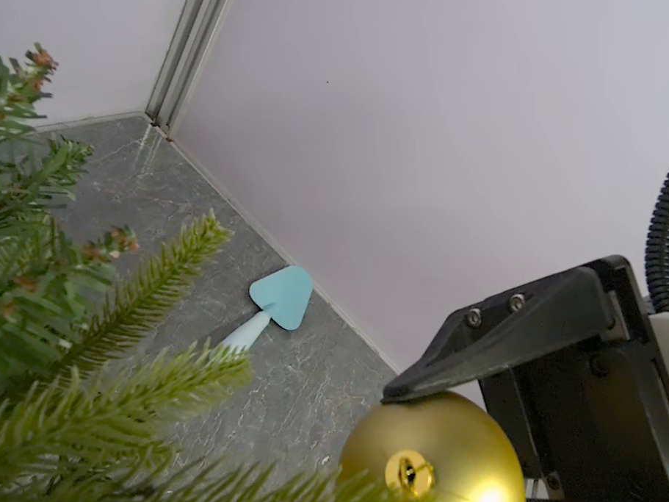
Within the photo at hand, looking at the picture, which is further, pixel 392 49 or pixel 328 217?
pixel 328 217

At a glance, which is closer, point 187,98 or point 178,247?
point 178,247

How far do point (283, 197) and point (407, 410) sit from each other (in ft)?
1.92

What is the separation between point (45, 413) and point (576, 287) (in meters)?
0.15

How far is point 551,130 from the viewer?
0.54 meters

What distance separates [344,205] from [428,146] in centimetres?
13.5

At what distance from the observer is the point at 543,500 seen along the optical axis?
0.553 ft

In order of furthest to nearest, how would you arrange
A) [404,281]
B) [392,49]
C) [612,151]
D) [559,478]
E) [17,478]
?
[404,281]
[392,49]
[612,151]
[559,478]
[17,478]

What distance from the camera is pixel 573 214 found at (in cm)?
54.8

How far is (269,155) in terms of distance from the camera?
2.287 ft

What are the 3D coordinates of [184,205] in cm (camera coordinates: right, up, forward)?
(-18.6, 5.1, 63.7)

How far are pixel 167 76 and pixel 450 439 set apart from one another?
0.69 m

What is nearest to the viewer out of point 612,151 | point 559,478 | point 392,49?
point 559,478

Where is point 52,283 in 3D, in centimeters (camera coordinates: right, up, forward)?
(-6.9, -0.8, 12.4)

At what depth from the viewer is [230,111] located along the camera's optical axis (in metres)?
0.70

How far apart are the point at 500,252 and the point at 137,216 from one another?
0.43m

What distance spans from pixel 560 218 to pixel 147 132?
0.53 metres

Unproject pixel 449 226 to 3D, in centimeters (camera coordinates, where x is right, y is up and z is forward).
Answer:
(14.5, 2.7, 61.0)

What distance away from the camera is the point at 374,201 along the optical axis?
64.4 cm

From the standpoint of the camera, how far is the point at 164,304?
0.20 m

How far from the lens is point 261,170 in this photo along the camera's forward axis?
71.0cm

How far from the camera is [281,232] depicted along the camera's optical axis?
2.400 ft
